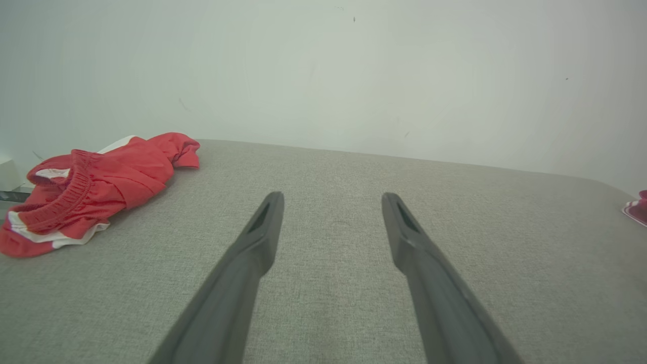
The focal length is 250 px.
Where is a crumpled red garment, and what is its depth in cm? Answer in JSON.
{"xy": [96, 187], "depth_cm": 24.2}
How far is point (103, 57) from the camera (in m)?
0.56
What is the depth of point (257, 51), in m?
0.56
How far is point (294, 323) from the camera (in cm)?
19.3
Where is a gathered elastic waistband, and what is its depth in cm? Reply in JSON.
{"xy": [65, 194], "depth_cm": 21.8}
